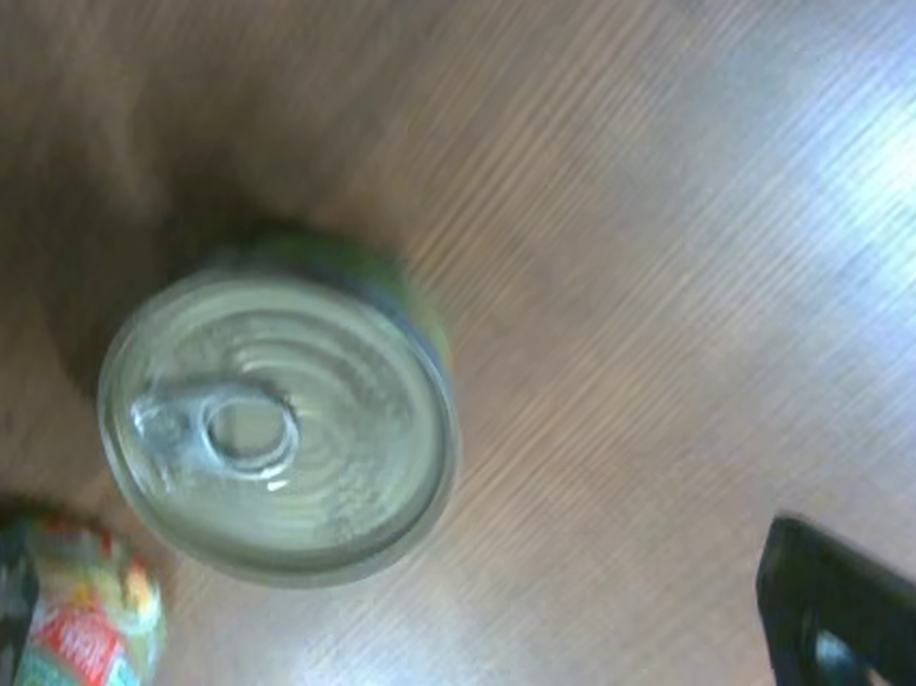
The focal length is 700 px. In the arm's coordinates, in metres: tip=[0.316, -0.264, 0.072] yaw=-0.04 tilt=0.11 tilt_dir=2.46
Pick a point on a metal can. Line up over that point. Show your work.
Metal can: at (275, 404)
Spot straight below the gripper: (423, 388)
Error right in the picture ~ -0.031 m
Error up in the picture ~ -0.005 m
Picture right, in the arm's axes = (cos(yaw), sin(yaw)) = (cos(-0.04), sin(-0.04)) = (0.999, -0.040)
Picture up, in the arm's axes = (-sin(yaw), cos(yaw)) = (0.040, 0.999)
Move = error right * picture right + error up * picture up = -0.031 * (0.999, -0.040) + (-0.005) * (0.040, 0.999) = (-0.031, -0.004) m
Target = tip + move = (0.316, -0.264) + (-0.031, -0.004) = (0.285, -0.268) m
Length of the move = sqrt((-0.031)**2 + (-0.004)**2) = 0.031 m
Lined up before the move (within 0.02 m)? 0.031 >= 0.02, so no
